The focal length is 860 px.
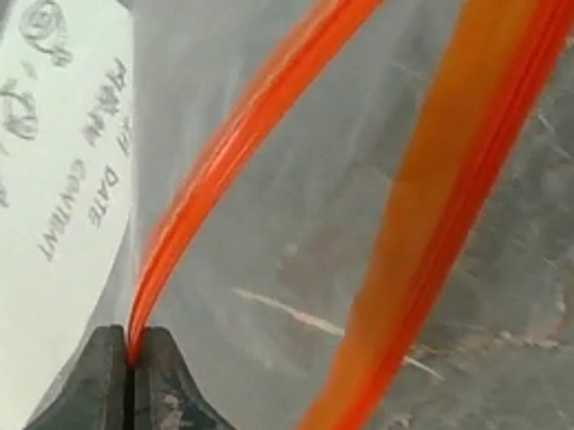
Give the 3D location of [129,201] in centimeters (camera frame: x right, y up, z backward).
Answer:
(-5.1, 0.4, -27.5)

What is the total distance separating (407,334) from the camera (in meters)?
0.201

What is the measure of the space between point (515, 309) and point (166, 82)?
0.399 ft

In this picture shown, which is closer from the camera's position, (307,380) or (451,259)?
(451,259)

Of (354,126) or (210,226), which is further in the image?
(210,226)

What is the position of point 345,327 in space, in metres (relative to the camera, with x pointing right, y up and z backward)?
(0.014, -0.028, -0.218)

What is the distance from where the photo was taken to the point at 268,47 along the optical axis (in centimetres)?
22.2

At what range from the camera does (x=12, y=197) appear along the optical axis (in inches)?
13.06

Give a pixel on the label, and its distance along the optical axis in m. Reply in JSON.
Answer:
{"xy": [34, 188], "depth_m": 0.317}

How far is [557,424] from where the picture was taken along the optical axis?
18.2cm

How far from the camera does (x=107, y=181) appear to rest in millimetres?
282

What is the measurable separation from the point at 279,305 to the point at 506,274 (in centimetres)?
6.8

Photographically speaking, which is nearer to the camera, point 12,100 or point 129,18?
point 129,18

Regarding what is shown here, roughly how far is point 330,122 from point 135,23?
0.266ft

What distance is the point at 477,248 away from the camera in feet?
0.618

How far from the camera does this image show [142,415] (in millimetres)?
102

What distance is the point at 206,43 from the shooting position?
0.781ft

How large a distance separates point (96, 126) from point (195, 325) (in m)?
0.076
